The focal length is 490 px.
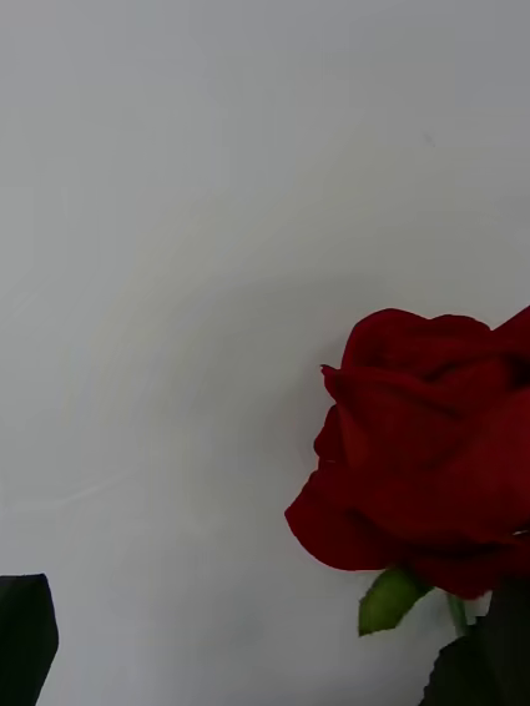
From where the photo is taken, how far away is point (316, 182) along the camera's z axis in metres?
0.19

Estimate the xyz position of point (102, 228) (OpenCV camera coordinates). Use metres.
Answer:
(-0.062, -0.048, 0.187)

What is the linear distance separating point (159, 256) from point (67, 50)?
0.316ft

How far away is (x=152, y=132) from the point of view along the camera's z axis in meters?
0.19

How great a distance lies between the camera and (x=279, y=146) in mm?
189

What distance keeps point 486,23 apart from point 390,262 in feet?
0.36

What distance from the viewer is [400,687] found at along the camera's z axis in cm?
16.5

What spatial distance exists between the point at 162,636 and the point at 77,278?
0.13 meters

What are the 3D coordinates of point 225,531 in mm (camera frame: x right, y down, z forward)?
(-14, 63, 173)

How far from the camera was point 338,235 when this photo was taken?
0.18m

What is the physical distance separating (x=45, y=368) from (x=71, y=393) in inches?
0.54

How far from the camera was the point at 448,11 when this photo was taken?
0.19 m

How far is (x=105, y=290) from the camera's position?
0.18 metres

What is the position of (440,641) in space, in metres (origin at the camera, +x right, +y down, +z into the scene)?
(0.060, 0.099, 0.166)

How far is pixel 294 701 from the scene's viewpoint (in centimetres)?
16.6

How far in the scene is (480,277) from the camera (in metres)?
0.18

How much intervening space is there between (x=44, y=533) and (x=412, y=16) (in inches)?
9.65

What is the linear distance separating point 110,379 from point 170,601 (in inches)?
3.19
